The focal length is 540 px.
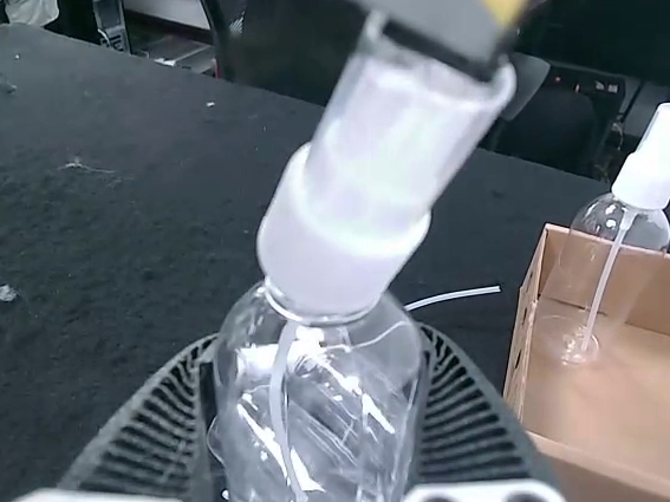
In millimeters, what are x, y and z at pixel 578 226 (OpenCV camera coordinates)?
(133, -14, 298)

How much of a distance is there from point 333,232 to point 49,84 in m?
0.564

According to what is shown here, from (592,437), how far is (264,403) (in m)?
0.237

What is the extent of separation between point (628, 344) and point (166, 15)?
2.550m

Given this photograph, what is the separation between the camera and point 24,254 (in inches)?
13.82

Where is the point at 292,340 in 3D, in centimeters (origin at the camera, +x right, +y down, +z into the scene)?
(-0.8, 1.8, 10.5)

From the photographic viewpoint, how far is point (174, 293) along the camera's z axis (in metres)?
0.330

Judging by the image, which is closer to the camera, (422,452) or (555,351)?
(422,452)

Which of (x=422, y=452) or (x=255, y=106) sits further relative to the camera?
(x=255, y=106)

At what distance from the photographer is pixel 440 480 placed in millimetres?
86

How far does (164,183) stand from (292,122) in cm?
14.4

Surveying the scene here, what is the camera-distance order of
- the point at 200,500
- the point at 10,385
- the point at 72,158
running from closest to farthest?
the point at 200,500
the point at 10,385
the point at 72,158

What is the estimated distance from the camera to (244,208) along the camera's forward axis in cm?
39.7

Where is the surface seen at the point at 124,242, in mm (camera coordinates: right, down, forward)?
(-142, -6, 361)

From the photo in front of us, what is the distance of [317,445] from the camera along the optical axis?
10.9 cm

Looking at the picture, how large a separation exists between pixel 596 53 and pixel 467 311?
5.185 feet

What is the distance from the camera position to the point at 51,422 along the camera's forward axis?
0.871 feet

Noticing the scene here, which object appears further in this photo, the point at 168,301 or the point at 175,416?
the point at 168,301

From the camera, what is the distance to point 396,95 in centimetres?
8.4

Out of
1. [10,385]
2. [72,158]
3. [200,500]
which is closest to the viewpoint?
[200,500]

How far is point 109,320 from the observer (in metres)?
0.312

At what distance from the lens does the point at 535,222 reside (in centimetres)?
41.6
